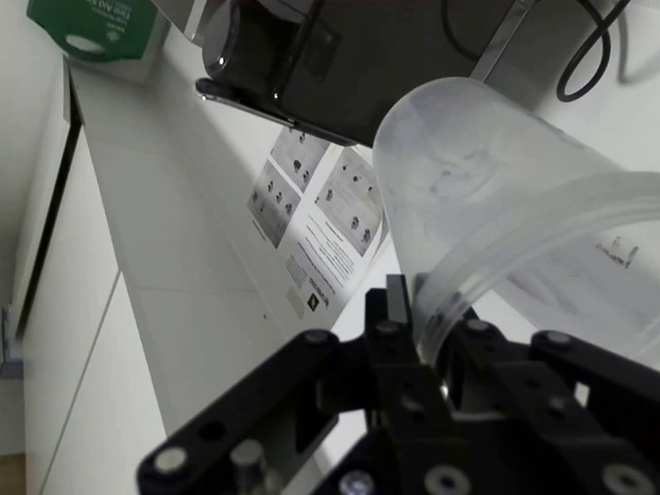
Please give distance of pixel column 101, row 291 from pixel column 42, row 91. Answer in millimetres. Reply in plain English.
Taking depth into account, pixel column 101, row 291 and pixel column 42, row 91 are 1009 millimetres apart.
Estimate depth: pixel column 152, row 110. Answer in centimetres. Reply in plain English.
The depth of pixel column 152, row 110 is 151.2 centimetres.
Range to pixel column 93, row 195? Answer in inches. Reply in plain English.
Measured from the camera, pixel column 93, row 195 is 40.0 inches away.
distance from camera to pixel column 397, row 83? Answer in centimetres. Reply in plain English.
Along the camera's viewing axis, pixel column 397, row 83 is 44.4 centimetres out.
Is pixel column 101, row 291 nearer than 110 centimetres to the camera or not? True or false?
True
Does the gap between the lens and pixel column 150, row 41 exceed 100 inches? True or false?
False
